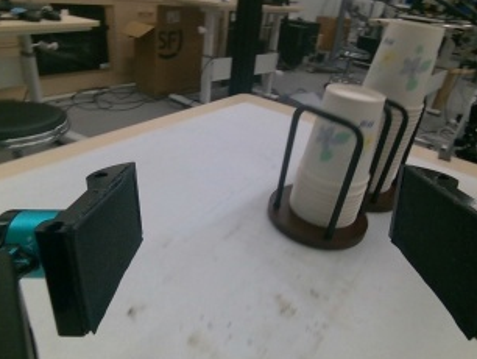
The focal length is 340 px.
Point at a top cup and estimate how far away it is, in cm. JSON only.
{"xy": [399, 74], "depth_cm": 34.3}
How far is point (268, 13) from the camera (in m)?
2.511
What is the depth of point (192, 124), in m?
0.575
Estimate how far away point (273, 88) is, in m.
3.136
